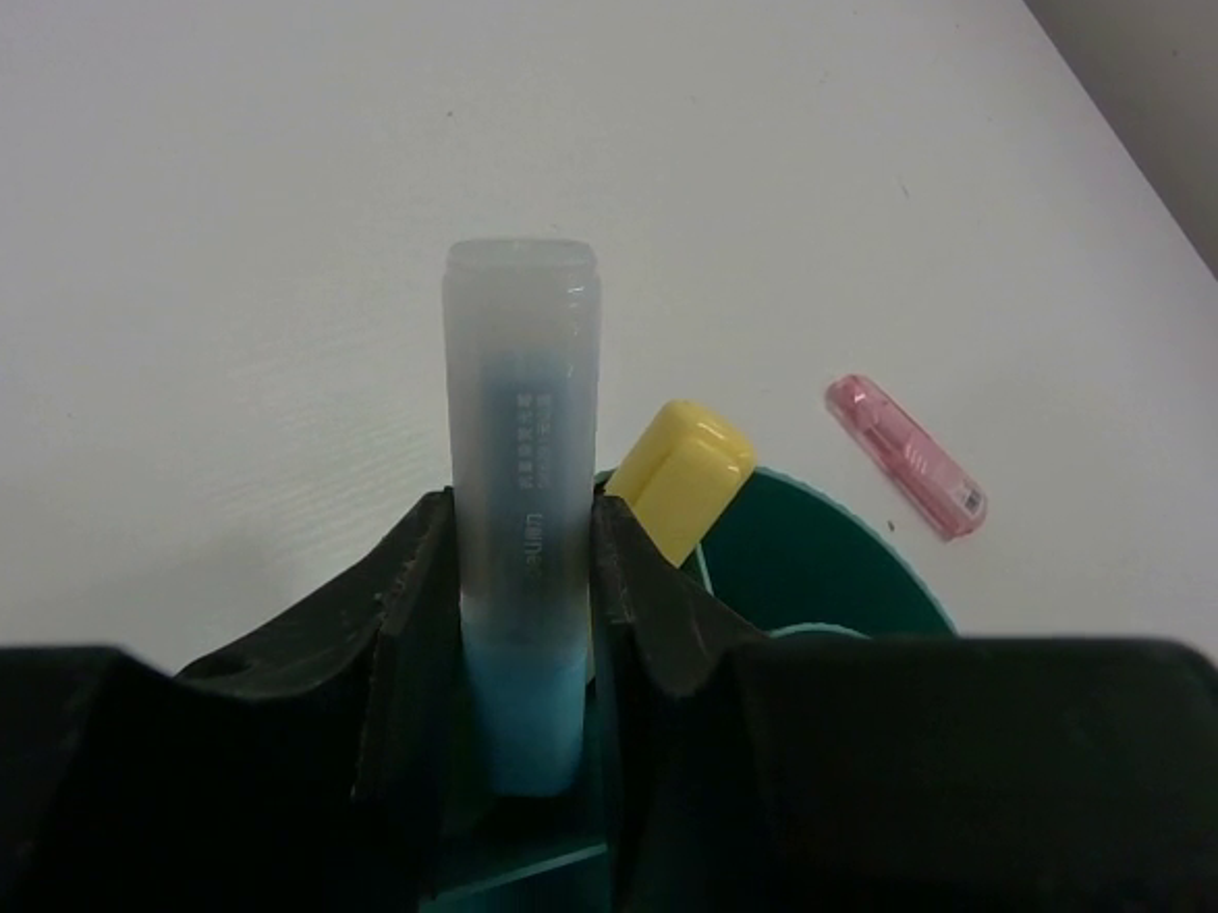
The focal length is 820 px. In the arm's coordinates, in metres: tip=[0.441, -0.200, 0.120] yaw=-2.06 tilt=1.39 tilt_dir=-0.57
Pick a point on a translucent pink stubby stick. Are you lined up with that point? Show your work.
Translucent pink stubby stick: pixel (943, 492)
Spot straight below the gripper: (525, 517)
Offset right in the image ≈ 0.227 m
Offset up in the image ≈ 0.081 m
Image right, in the arm's axes = (cos(yaw), sin(yaw)) = (cos(-2.06), sin(-2.06)) = (-0.470, -0.883)
Image up, in the arm's axes = (-sin(yaw), cos(yaw)) = (0.883, -0.470)
Move = offset right × image right + offset up × image up = 0.227 × (-0.470, -0.883) + 0.081 × (0.883, -0.470) = (-0.035, -0.239) m
Goal = tip + move = (0.441, -0.200) + (-0.035, -0.239) = (0.406, -0.439) m
Distance to move = √((-0.035)² + (-0.239)²) = 0.242 m
Lined up (within 0.02 m)? 0.242 ≥ 0.02, so no
